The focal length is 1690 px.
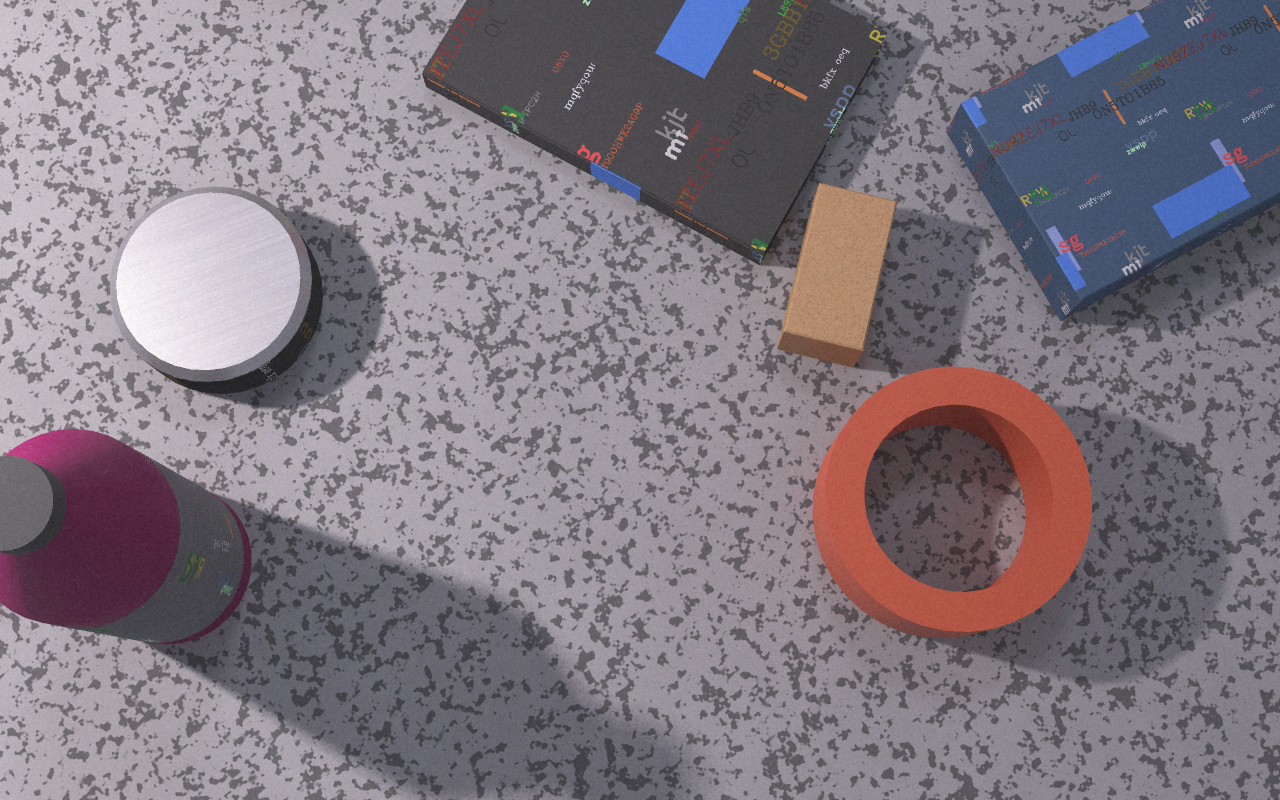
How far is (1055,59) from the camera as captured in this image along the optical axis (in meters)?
0.73

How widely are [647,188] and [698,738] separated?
0.24m

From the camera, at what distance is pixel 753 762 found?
70.6 cm

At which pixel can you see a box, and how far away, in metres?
(837, 275), 0.711 metres

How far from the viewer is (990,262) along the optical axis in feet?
2.46

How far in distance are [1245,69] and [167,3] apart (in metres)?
0.48

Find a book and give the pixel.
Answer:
(668, 96)

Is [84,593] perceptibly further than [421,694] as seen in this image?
No

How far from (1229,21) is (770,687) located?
13.73 inches

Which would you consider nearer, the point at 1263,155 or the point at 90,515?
the point at 90,515

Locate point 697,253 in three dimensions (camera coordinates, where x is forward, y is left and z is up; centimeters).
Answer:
(74.9, -2.5, 6.5)

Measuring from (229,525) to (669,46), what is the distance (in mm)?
282

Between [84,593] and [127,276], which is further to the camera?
[127,276]

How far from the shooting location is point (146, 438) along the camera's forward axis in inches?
28.79

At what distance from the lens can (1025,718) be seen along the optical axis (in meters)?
0.71

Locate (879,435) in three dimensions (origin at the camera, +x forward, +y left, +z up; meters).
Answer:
(0.684, -0.097, -0.014)

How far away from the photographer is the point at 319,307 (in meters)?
0.73

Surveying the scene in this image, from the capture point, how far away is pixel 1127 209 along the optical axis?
28.15 inches

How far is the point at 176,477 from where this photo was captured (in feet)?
2.09
